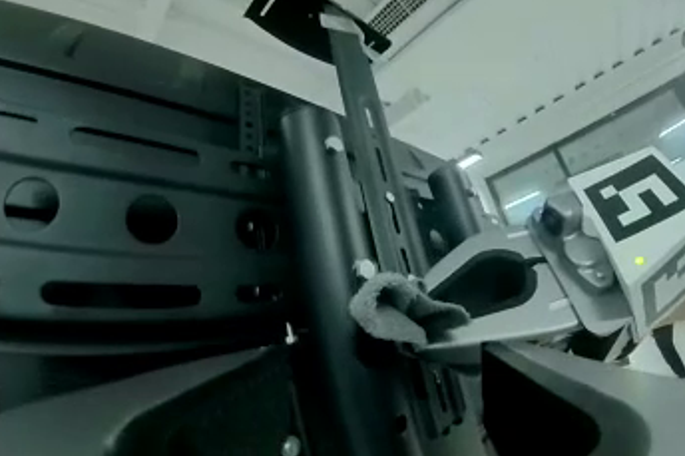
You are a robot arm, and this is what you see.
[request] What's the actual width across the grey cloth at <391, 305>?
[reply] 3 centimetres
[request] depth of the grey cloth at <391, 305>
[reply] 16 centimetres
